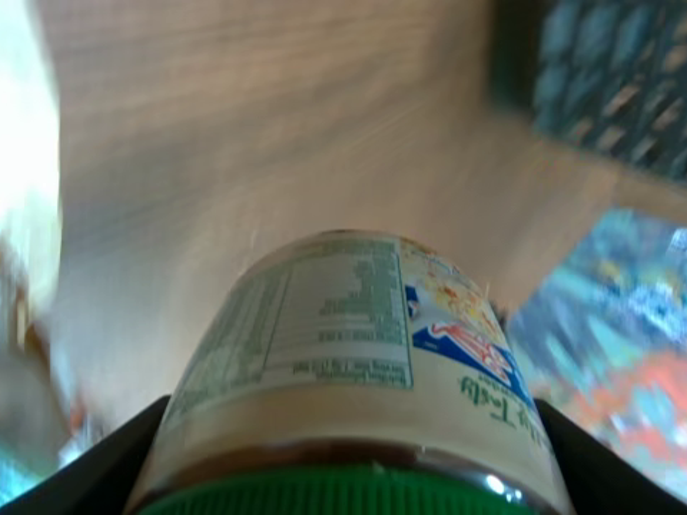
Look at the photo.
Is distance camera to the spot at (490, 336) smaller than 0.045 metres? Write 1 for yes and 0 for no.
0
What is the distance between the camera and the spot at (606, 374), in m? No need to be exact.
0.96 metres
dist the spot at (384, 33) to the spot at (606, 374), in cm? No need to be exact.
96 centimetres
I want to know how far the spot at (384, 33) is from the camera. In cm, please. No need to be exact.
25 centimetres
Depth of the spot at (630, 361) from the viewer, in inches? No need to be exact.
36 inches
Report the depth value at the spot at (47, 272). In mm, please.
156 millimetres
